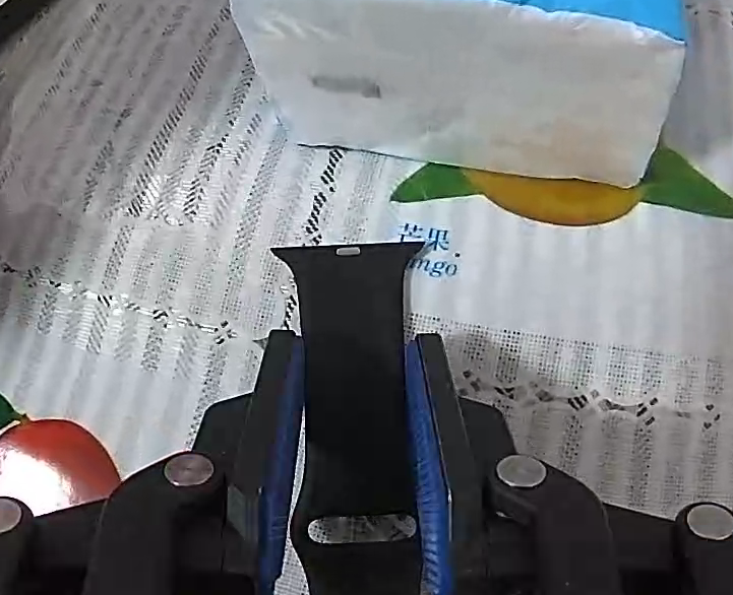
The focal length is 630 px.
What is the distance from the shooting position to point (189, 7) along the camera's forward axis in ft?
0.583

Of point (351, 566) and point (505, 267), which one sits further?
point (505, 267)

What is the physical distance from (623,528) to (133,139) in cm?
14.9

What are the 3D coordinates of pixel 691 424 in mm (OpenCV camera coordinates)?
(70, 30, 122)

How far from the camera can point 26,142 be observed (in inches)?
6.45

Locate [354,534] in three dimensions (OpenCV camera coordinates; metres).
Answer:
(-0.002, 0.049, 0.121)

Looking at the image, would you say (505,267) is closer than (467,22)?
No

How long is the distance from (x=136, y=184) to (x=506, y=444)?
0.114 metres

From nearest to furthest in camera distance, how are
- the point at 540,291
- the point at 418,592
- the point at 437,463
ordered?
the point at 437,463, the point at 418,592, the point at 540,291

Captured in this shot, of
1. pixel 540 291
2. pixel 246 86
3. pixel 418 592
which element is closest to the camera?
pixel 418 592

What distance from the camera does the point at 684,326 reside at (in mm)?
130

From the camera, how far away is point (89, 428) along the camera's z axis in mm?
135

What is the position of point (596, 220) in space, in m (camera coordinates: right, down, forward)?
(0.054, -0.017, 0.140)

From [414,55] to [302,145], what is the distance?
0.050 metres

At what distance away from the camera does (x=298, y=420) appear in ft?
0.352

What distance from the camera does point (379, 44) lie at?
4.43 inches

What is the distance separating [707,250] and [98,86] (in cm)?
17.5

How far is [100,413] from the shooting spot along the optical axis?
136mm

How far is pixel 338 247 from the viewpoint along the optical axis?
139mm

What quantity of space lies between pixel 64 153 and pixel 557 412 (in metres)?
0.146

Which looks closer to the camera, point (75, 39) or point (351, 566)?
point (351, 566)

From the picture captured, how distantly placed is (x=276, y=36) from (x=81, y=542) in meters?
0.100

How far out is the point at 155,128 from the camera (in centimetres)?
16.1
